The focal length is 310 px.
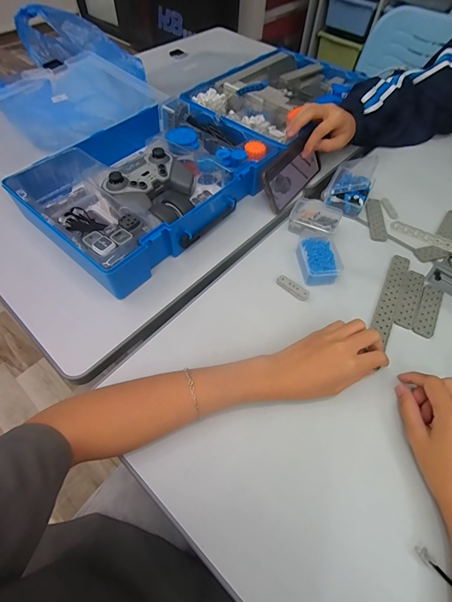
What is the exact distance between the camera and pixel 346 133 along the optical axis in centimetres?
54.1

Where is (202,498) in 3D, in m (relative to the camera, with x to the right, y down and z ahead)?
(-0.025, 0.204, 0.328)

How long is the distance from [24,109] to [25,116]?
0.042ft

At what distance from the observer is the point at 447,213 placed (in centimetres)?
55.0

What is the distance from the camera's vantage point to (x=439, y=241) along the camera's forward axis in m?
0.392

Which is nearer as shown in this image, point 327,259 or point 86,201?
point 327,259

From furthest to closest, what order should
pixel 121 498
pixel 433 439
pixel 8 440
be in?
1. pixel 121 498
2. pixel 433 439
3. pixel 8 440

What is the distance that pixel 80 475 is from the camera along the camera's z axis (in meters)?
0.838

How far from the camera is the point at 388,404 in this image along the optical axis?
37.2cm

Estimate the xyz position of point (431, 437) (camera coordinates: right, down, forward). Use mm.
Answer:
(206, 137, 321)

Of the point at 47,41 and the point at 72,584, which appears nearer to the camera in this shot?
the point at 72,584

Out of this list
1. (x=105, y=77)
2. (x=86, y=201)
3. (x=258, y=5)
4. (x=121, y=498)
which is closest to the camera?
(x=121, y=498)

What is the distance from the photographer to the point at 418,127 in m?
0.644

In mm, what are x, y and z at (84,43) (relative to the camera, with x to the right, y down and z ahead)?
(-324, -590, 701)

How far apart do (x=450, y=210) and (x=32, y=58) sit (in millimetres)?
919

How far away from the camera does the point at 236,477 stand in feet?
1.104

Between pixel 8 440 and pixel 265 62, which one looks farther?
pixel 265 62

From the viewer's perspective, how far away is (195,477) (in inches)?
13.21

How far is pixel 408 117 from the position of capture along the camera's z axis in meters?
0.644

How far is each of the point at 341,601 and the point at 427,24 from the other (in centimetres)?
150.5

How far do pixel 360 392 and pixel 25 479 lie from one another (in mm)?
346

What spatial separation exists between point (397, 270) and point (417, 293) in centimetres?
4.5

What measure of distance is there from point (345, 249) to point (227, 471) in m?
0.358
